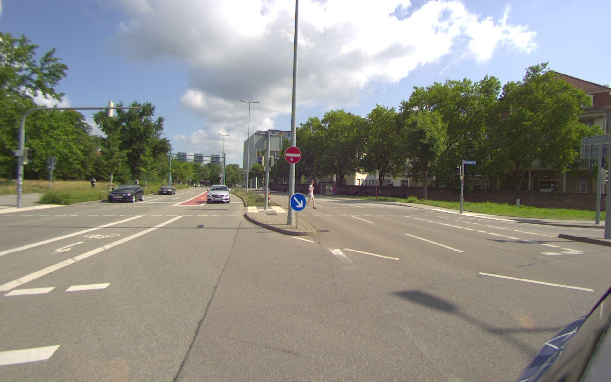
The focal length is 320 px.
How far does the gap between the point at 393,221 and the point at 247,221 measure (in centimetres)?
641

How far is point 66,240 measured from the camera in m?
8.26

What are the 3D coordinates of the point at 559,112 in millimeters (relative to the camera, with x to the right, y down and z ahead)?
(36266, -10055, 44351)

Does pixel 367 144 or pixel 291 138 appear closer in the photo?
pixel 367 144

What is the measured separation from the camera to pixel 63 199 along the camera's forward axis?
20.3 meters

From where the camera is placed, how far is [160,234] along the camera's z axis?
945 cm

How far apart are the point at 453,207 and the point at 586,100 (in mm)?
31757

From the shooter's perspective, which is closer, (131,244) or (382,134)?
(131,244)

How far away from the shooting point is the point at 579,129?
3998 centimetres

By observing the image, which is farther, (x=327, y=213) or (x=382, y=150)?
(x=382, y=150)

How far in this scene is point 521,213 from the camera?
69.5ft

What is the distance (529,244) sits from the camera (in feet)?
27.6

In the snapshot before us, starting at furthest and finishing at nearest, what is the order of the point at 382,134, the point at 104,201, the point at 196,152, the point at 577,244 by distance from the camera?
the point at 196,152
the point at 382,134
the point at 104,201
the point at 577,244

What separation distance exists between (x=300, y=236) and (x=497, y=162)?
1678 inches

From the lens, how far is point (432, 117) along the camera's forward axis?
33.0 meters

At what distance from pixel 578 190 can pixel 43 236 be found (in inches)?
2623

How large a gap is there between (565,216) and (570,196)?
27.6 m

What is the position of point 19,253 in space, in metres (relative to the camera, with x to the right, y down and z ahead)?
(-5.87, 1.33, 6.58)

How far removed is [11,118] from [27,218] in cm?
2189

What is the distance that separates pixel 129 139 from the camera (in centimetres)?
6887

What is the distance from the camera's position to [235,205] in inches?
884

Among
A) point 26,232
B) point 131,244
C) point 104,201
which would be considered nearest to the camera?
point 131,244

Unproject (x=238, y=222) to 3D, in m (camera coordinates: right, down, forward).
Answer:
(-2.47, 1.35, 12.44)
